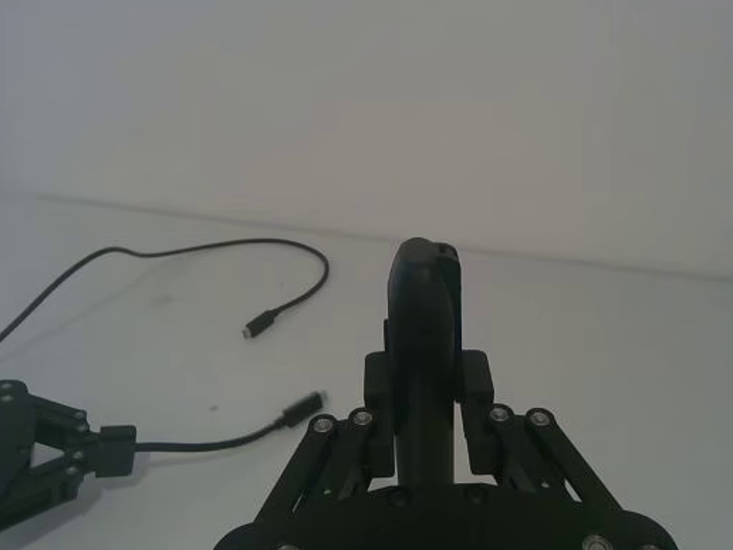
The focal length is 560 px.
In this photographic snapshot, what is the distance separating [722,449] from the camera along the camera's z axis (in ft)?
1.086

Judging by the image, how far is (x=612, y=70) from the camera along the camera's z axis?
48.9 cm

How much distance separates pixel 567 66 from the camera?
50.8 cm

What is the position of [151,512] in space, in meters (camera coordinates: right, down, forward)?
(-0.112, 0.124, 0.302)

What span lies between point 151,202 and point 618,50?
60.3 centimetres

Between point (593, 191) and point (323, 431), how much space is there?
1.594 ft

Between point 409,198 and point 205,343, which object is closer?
point 205,343

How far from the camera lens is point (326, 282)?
51.2 centimetres

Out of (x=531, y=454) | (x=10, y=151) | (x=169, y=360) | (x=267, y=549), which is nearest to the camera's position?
(x=267, y=549)

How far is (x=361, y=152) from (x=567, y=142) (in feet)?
0.737

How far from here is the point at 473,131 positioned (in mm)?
575

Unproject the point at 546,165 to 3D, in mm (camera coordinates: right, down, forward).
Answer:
(184, -112, 559)

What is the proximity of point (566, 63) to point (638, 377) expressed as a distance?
297mm

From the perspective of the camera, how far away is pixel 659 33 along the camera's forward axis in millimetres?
457

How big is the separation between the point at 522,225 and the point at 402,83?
0.198 meters

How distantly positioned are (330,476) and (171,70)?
647mm

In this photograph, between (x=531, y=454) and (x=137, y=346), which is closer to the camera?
(x=531, y=454)

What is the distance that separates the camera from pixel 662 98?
480 millimetres

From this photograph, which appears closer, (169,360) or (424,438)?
(424,438)

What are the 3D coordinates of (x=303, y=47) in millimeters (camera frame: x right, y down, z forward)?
(-67, -242, 591)

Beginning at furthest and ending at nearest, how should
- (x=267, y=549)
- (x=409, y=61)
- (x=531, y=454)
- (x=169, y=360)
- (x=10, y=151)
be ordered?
1. (x=10, y=151)
2. (x=409, y=61)
3. (x=169, y=360)
4. (x=531, y=454)
5. (x=267, y=549)

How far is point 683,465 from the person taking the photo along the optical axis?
32.2 centimetres

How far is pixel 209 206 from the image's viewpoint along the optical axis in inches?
28.88
